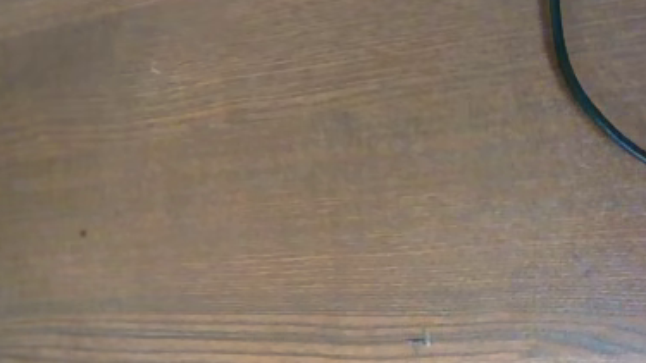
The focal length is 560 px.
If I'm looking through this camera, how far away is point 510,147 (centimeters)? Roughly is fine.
38 centimeters
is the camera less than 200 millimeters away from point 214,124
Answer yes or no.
no
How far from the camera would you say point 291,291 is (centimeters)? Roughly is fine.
38 centimeters
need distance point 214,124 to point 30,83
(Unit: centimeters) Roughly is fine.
17 centimeters
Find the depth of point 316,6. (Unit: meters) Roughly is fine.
0.41 meters
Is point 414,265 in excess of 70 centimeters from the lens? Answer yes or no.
no
